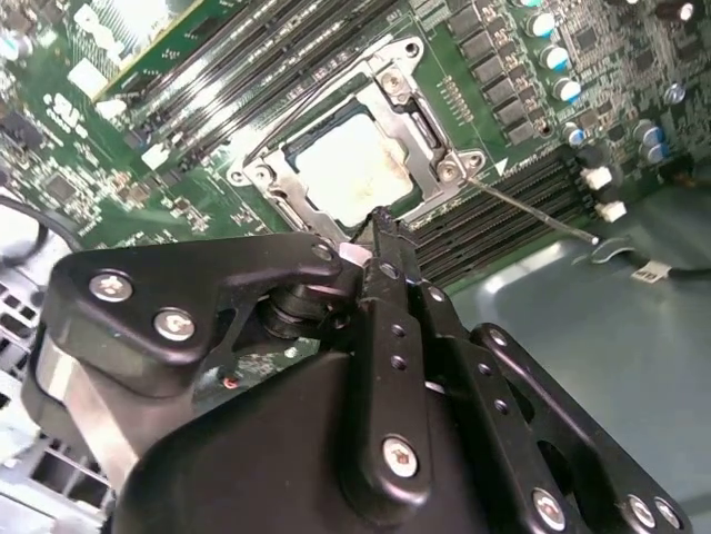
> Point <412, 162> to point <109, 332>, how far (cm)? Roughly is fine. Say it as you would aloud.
fifteen centimetres
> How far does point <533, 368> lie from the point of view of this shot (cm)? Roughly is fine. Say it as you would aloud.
eleven centimetres
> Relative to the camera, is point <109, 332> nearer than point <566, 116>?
yes
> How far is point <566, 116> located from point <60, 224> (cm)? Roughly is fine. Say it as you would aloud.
twenty-four centimetres
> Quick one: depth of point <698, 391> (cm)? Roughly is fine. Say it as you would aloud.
fourteen centimetres
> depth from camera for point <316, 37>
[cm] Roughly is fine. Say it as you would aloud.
seventeen centimetres
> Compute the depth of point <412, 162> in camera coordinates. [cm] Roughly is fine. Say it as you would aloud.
nineteen centimetres
